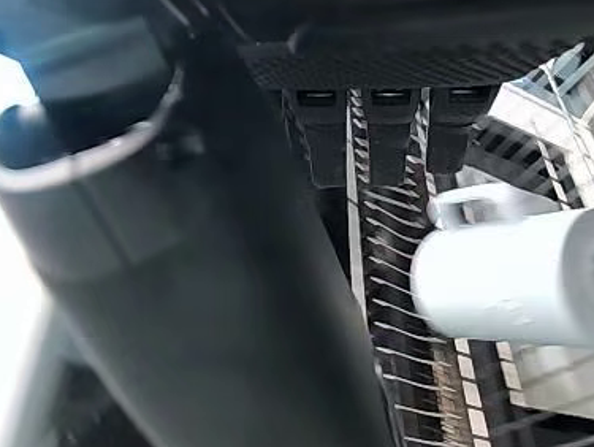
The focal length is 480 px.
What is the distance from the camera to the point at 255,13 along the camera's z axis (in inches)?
2.21

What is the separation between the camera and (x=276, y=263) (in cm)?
6.3

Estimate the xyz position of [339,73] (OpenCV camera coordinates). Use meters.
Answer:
(0.007, -0.026, 0.081)

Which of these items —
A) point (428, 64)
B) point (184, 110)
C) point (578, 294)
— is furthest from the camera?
point (578, 294)

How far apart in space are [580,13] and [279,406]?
0.06 m

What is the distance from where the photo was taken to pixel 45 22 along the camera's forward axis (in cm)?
5.4

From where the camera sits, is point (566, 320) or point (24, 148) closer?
point (24, 148)

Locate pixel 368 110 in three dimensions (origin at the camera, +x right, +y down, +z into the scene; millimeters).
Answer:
(19, -31, 130)

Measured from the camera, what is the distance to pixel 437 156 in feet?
0.48

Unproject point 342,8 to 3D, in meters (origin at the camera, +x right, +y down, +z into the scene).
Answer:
(0.005, -0.025, 0.054)

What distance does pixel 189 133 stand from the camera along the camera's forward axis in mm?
53

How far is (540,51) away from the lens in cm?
7.2

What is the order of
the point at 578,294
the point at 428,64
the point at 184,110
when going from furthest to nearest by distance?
the point at 578,294
the point at 428,64
the point at 184,110

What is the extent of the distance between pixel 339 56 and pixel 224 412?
0.174 feet

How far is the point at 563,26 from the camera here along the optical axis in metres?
0.06

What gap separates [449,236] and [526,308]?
0.228 ft

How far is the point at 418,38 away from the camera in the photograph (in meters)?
0.06

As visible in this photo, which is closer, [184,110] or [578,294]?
[184,110]

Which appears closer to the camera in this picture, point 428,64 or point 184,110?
point 184,110

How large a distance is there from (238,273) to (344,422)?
0.03 meters

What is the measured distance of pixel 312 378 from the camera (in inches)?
2.68

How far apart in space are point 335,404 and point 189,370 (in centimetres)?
2.3

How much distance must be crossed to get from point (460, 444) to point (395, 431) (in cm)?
32.7
